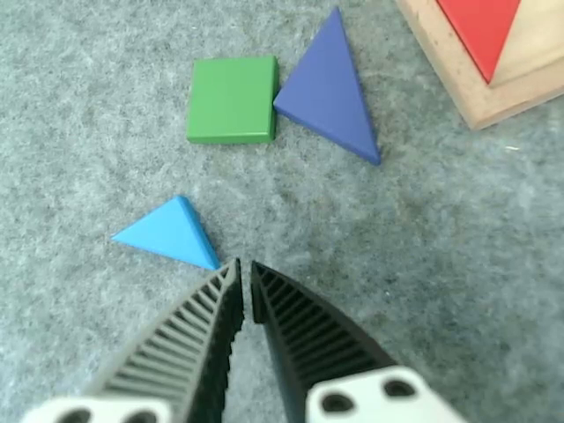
Input: What's the as-the-crow-flies distance from the spot at pixel (174,241) to the spot at pixel (21,306)?
Options: 3 centimetres | 7 centimetres
Output: 7 centimetres
Input: Given 20 centimetres, is the spot at pixel (345,188) nearer the camera than that?
Options: No | Yes
Output: Yes
Input: Please tell me the depth of the spot at pixel (319,87) as seen from the camera.
Options: 7 centimetres | 16 centimetres
Output: 16 centimetres
